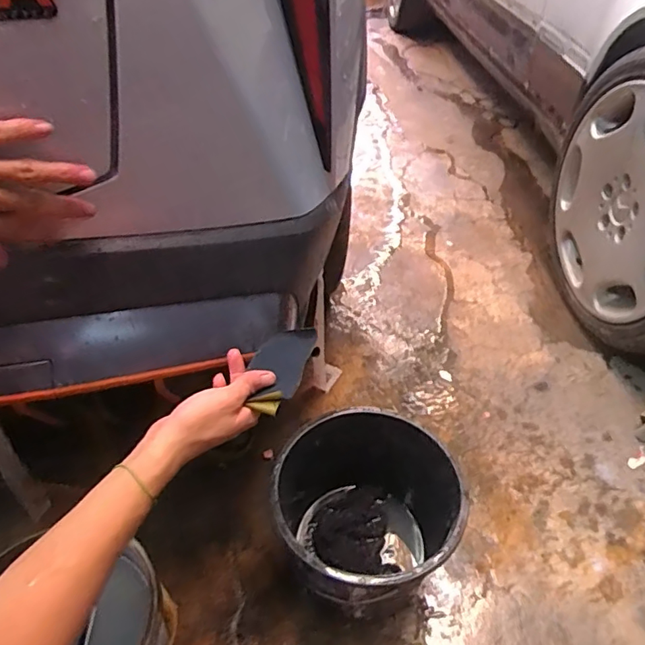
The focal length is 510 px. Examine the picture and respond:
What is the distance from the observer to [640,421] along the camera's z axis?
101.9 cm

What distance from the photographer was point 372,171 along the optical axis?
1.788 meters

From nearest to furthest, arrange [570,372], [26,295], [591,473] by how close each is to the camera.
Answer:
[26,295] → [591,473] → [570,372]

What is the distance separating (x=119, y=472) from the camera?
0.445 m

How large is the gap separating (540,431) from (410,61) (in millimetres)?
2192

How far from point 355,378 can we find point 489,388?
0.289 meters

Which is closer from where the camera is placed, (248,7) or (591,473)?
(248,7)

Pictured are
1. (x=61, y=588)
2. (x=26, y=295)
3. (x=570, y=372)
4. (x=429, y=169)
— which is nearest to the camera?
(x=61, y=588)

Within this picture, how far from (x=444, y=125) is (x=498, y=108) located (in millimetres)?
235

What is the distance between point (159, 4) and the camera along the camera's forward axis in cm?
45.5

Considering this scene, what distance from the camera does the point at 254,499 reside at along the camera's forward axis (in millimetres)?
924

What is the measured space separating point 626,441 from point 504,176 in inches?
41.01

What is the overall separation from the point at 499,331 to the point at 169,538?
847 mm

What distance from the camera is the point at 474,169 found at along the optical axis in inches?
71.18

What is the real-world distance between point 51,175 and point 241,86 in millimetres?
263

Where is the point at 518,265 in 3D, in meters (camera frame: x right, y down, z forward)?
(0.541, -0.158, 1.418)

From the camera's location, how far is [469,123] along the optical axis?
2067 millimetres

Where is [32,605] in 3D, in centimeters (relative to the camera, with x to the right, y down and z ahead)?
(-21.6, 21.1, 38.2)

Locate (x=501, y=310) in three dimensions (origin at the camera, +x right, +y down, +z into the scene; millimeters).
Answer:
(449, -31, 1284)

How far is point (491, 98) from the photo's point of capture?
2177 millimetres

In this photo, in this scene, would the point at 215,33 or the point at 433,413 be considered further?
the point at 433,413

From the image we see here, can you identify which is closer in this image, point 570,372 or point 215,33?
point 215,33

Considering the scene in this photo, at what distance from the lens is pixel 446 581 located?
2.693 ft
